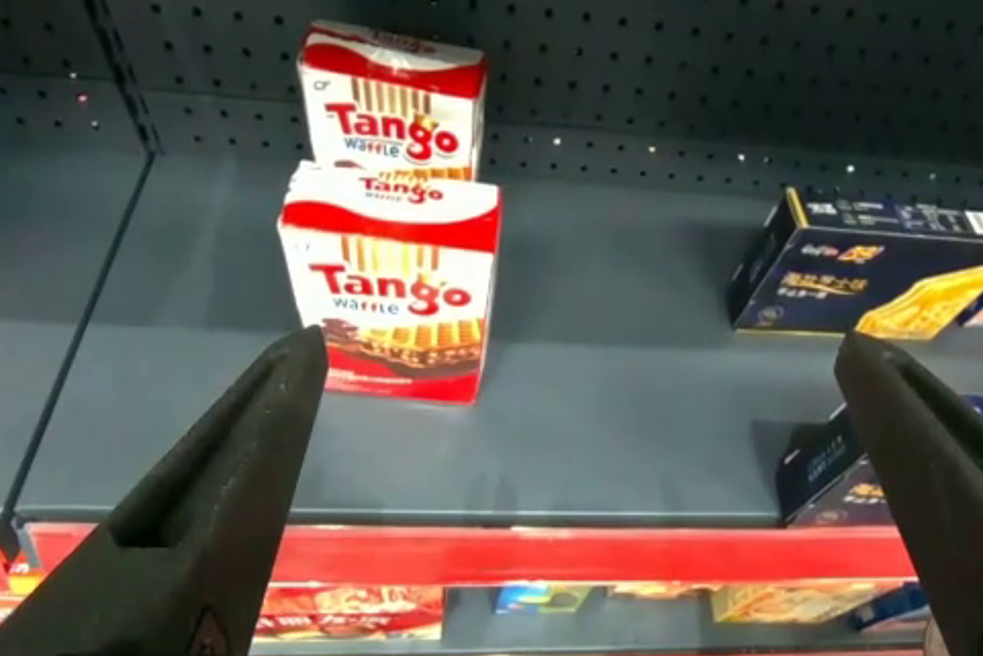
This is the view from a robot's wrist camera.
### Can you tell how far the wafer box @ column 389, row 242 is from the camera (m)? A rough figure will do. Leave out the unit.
0.31

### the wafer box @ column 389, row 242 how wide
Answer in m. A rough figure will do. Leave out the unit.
0.10

